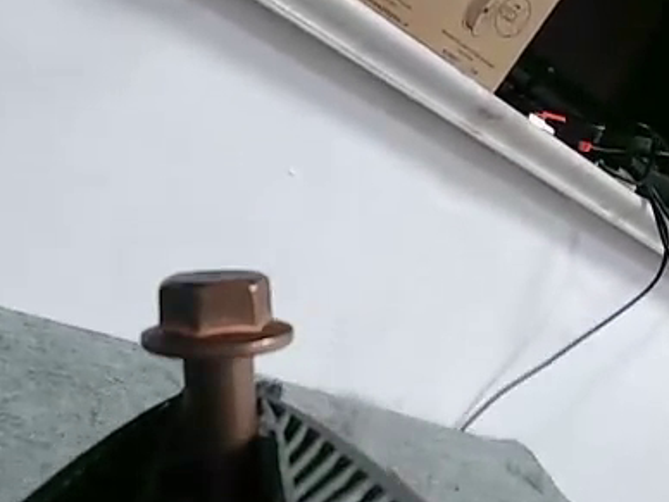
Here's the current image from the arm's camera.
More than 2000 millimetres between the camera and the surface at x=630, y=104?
no
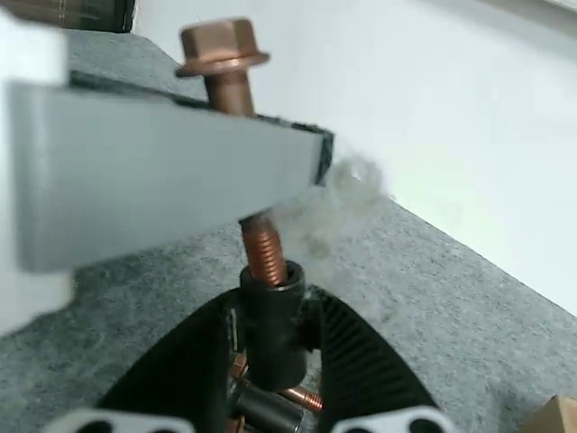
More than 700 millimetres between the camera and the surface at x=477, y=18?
no
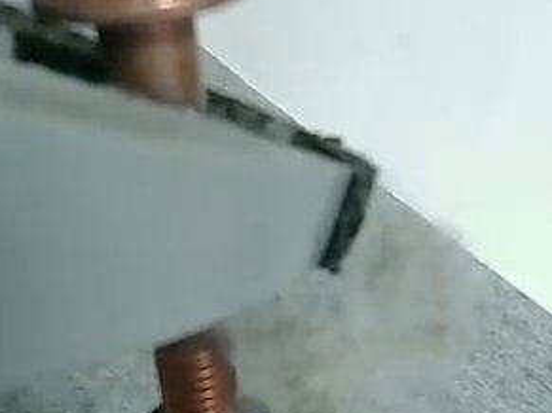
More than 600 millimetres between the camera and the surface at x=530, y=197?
no
